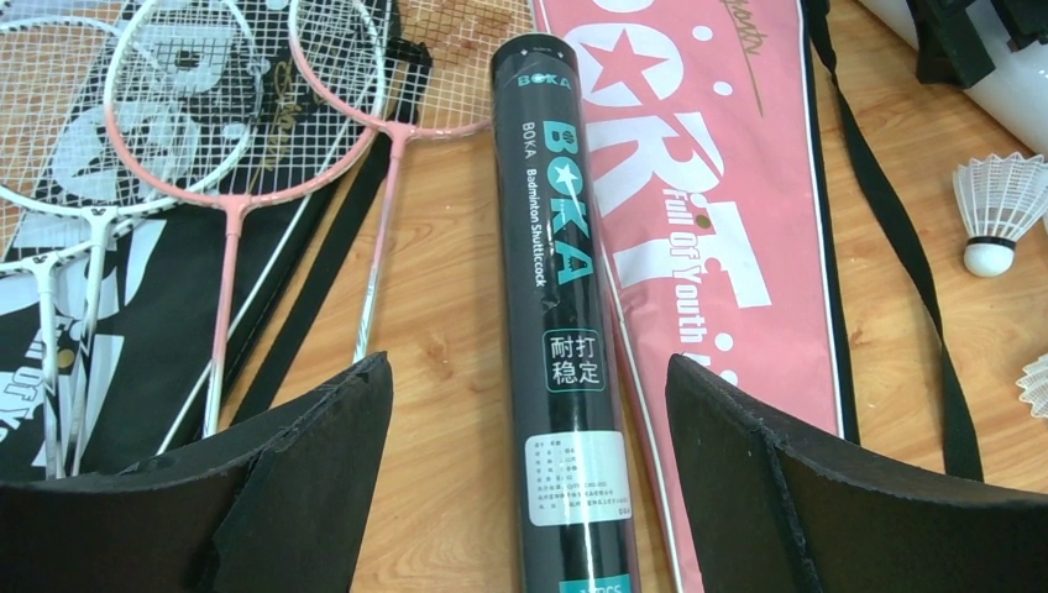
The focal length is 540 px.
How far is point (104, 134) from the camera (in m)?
0.404
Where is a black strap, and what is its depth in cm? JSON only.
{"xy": [962, 462], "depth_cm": 32.8}
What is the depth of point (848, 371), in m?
0.345
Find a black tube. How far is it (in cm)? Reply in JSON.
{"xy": [569, 441], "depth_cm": 27.1}
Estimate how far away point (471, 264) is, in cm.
38.2
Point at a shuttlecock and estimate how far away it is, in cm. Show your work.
Position in the image: (999, 184)
Edges: (1000, 157), (1000, 273)
Size in the image = 273 - 157 = 116 px
Actual size ≈ 7.9 cm
Distance = focal length · actual size / size in the image = 540 · 7.9 / 116 = 36.8 cm
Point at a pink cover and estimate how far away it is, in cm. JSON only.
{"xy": [688, 62], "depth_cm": 44.5}
